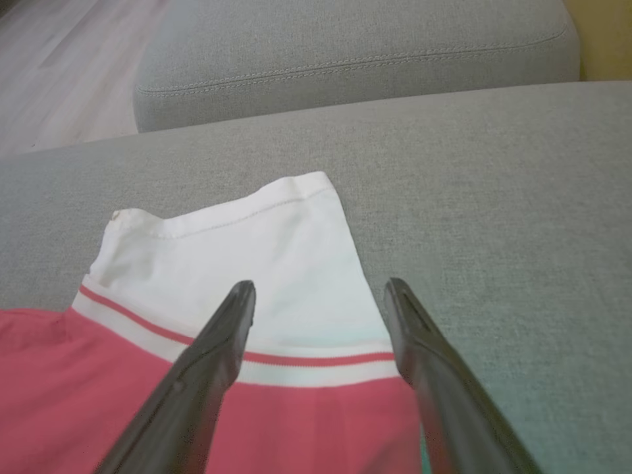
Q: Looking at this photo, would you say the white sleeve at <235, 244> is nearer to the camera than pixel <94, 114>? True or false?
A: true
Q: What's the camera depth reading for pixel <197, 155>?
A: Pixel <197, 155> appears at a camera distance of 24.2 centimeters.
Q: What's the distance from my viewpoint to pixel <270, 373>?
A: In camera coordinates, pixel <270, 373> has a depth of 13.1 centimeters.
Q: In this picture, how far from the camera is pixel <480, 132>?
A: In camera coordinates, pixel <480, 132> has a depth of 21.6 centimeters.
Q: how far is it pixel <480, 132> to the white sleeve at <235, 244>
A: The vector from pixel <480, 132> to the white sleeve at <235, 244> has a length of 17.2 centimeters.
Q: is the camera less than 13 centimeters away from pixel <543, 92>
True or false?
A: false
